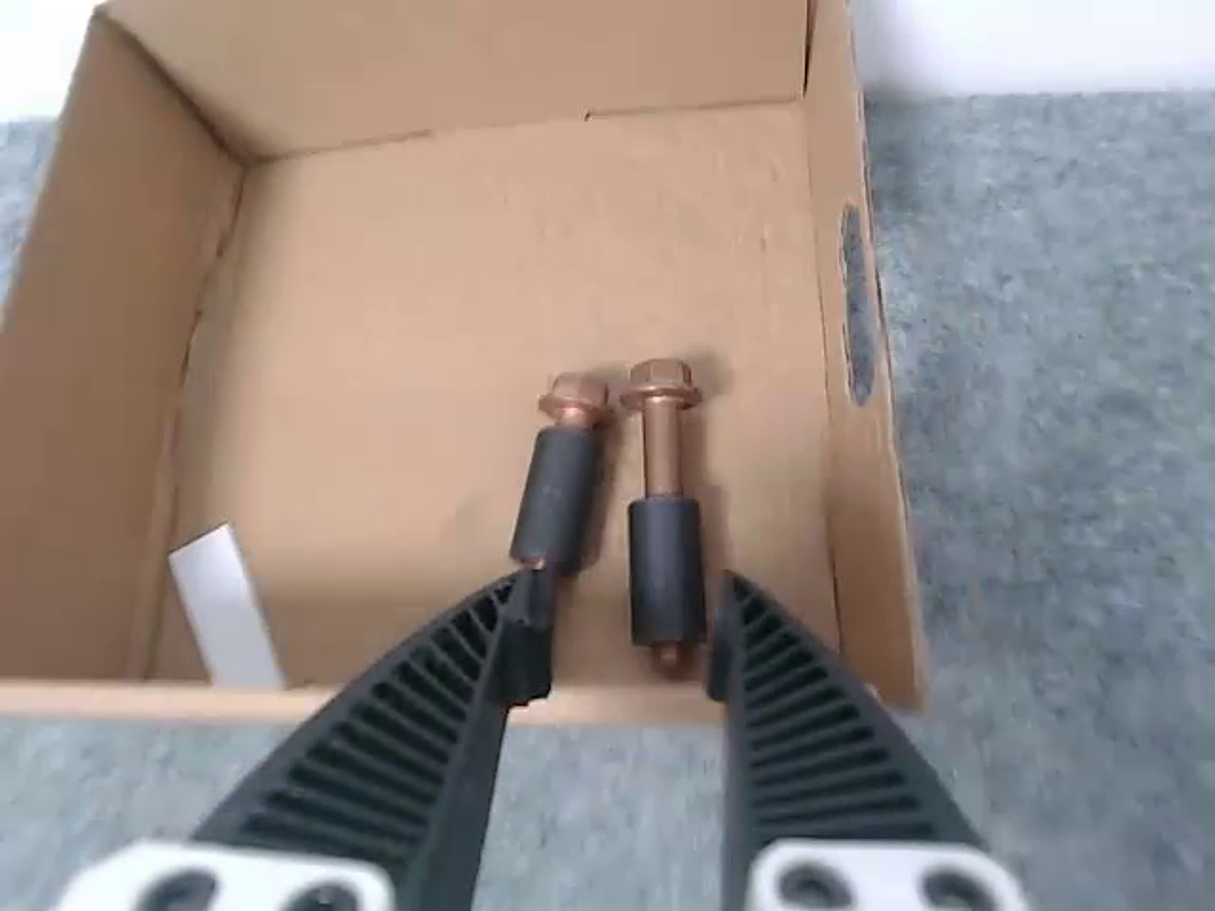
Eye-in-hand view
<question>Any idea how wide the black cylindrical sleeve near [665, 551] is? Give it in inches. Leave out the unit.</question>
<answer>0.7</answer>
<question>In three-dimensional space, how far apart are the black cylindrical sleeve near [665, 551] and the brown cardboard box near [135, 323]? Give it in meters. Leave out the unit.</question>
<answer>0.156</answer>
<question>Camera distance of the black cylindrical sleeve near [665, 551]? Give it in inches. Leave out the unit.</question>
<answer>8.0</answer>
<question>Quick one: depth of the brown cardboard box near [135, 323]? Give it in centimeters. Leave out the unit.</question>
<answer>23.3</answer>
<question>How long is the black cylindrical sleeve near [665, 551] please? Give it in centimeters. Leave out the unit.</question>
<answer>3.5</answer>
